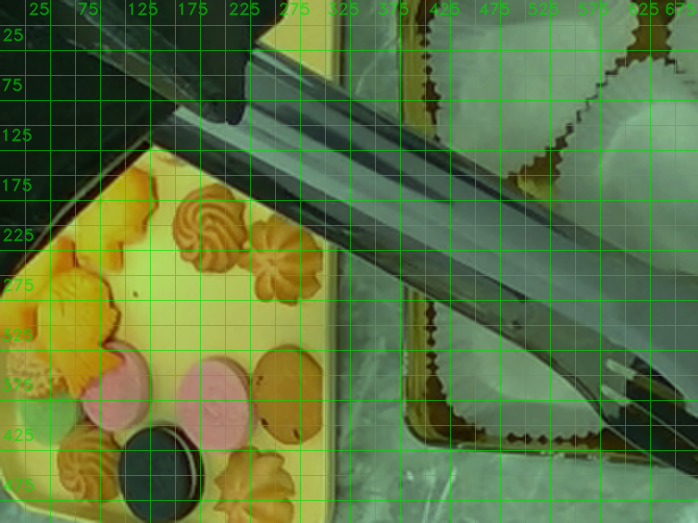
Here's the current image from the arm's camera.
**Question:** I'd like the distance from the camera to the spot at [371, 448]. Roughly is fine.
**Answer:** around 41 cm

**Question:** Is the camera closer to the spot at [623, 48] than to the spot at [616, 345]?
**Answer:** no

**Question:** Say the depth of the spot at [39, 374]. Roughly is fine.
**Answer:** around 50 cm

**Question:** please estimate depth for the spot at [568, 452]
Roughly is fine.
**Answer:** around 31 cm

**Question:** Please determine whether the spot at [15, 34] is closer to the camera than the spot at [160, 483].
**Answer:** yes

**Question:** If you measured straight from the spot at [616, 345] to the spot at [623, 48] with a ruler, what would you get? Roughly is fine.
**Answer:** around 14 cm

